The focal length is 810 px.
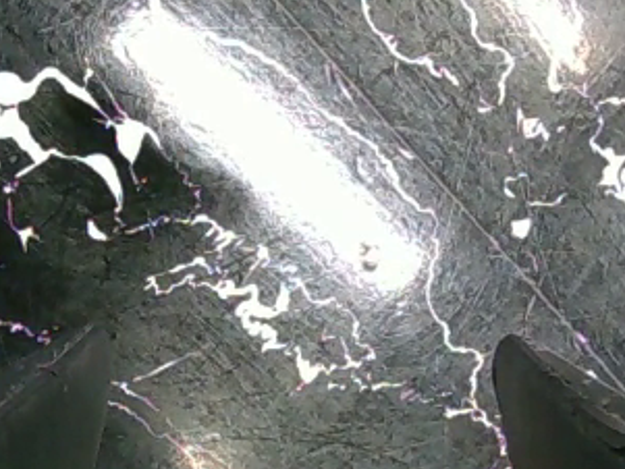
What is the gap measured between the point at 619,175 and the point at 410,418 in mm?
100

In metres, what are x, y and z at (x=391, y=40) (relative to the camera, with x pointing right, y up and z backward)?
(0.021, 0.051, -0.214)

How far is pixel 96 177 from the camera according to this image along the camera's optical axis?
0.640 feet

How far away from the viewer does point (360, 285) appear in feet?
0.749

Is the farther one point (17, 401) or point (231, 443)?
point (231, 443)

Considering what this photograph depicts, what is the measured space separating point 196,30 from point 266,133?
0.102 feet

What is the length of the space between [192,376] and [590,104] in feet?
0.461

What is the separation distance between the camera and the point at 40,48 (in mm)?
183

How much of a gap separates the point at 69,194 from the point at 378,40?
0.088m

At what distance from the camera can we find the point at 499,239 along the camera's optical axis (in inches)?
9.51

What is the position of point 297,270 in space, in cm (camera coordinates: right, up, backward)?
(-0.4, -1.0, -22.1)

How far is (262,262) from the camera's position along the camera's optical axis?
21.6 centimetres

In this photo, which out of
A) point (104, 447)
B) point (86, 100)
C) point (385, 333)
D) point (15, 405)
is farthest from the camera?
point (385, 333)

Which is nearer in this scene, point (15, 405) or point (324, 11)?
point (15, 405)

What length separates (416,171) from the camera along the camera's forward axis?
22.6 centimetres

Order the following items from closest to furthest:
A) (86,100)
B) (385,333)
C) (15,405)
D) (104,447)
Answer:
(15,405)
(86,100)
(104,447)
(385,333)

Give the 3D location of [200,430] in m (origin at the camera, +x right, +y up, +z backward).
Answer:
(-0.031, -0.054, -0.221)

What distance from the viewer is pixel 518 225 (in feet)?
0.797

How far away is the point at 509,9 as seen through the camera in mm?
224

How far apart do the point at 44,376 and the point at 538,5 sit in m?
0.173

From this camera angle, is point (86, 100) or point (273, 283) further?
point (273, 283)

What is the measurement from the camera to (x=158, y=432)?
217 mm

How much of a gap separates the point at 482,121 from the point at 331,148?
46 millimetres
